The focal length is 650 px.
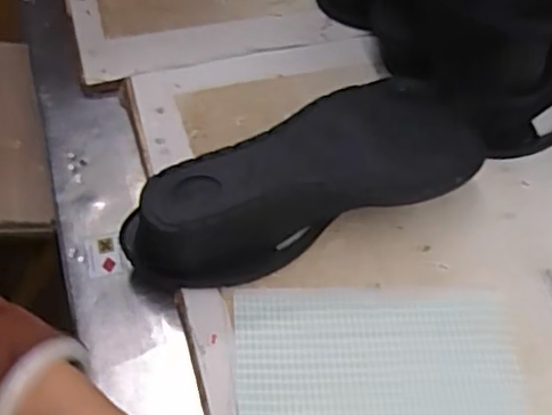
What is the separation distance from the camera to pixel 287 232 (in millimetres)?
476

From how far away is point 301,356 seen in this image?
0.46m

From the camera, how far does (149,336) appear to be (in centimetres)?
48.1

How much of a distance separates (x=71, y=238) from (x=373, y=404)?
0.861ft

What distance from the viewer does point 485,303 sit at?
19.44 inches

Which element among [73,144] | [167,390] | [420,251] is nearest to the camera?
[167,390]

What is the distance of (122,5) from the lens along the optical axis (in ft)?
2.11

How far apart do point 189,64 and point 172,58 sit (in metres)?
0.02

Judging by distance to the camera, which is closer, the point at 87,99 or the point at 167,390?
the point at 167,390

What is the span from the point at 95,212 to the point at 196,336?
15.0 centimetres

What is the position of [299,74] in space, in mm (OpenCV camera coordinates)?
(22, -123, 606)

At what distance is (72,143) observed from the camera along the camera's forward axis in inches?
22.43

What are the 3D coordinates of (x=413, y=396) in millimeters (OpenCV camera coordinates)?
(95, 130, 454)

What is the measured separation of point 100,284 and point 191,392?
11.3 cm

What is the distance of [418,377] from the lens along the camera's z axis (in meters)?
0.46

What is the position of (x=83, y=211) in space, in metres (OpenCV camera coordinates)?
(-0.157, 0.003, 0.534)

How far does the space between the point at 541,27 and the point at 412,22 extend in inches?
4.98

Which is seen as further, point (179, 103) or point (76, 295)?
point (179, 103)

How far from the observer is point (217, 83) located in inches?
23.62

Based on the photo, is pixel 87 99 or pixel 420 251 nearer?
pixel 420 251

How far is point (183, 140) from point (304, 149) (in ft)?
0.45

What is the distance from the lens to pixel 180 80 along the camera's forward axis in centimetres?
59.3

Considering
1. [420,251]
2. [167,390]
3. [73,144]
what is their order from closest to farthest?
1. [167,390]
2. [420,251]
3. [73,144]
